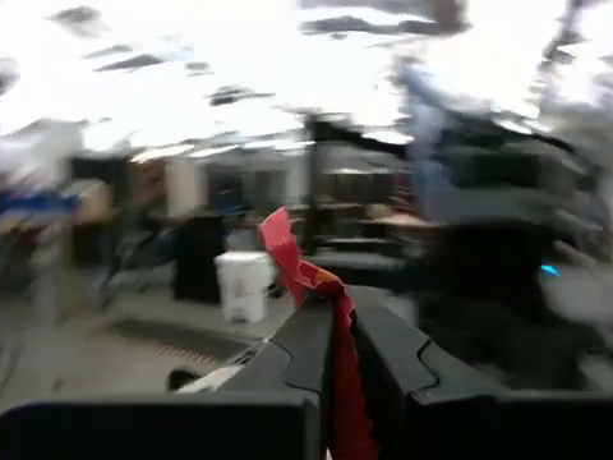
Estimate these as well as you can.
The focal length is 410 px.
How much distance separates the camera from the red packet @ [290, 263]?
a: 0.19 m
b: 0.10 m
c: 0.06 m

b: 0.10 m

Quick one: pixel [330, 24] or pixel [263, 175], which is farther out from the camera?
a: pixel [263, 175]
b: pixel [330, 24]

a: pixel [263, 175]

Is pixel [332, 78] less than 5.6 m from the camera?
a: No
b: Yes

b: Yes

